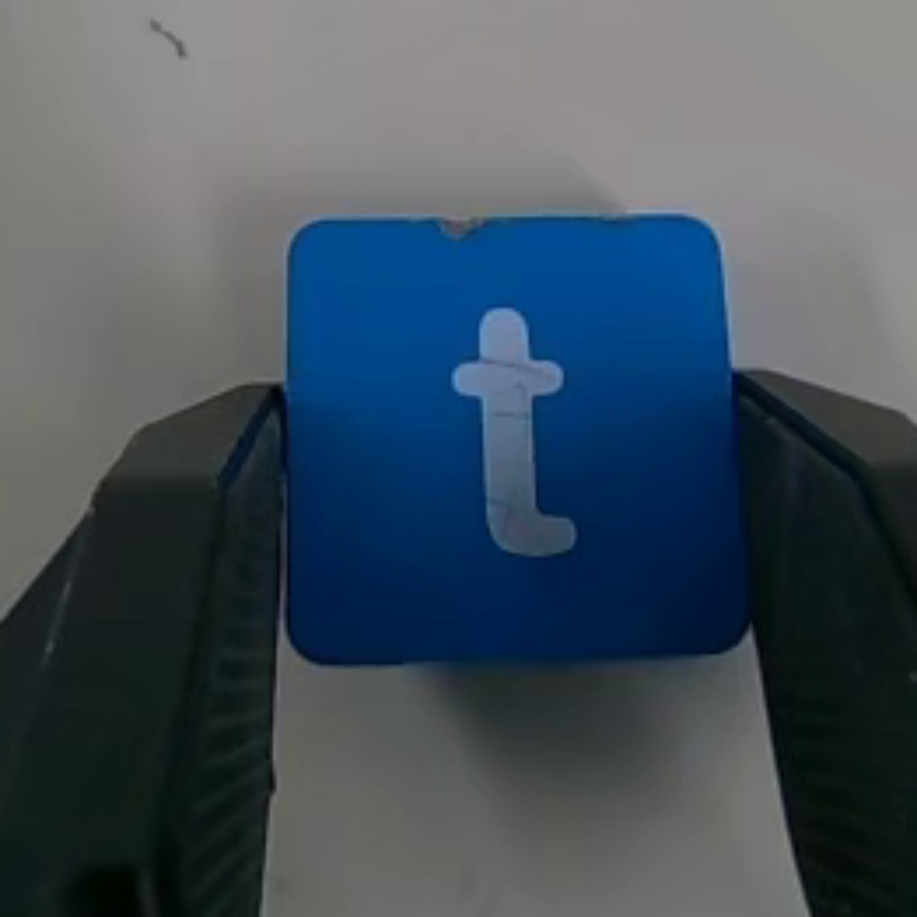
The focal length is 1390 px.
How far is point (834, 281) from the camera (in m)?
0.120
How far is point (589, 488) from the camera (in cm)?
9.6
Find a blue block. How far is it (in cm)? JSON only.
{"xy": [509, 383], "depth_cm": 9.8}
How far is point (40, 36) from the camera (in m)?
0.126
